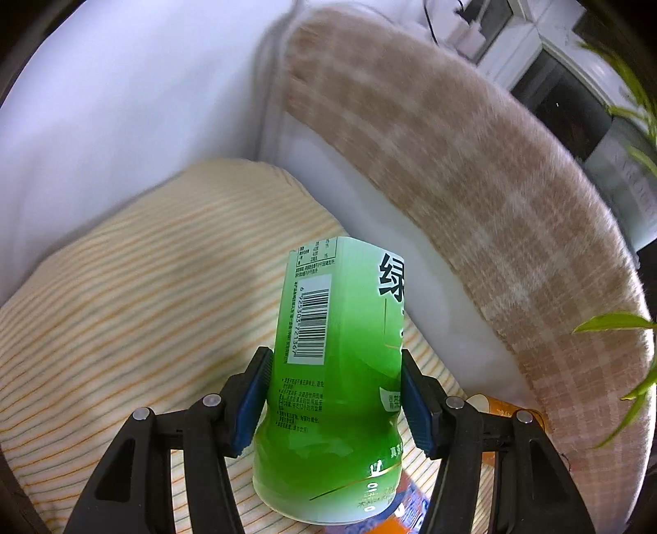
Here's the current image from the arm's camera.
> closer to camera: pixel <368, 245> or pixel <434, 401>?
Pixel <434, 401>
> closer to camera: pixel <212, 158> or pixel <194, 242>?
Pixel <194, 242>
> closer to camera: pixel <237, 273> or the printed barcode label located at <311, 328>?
The printed barcode label located at <311, 328>
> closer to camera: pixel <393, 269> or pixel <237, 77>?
Pixel <393, 269>
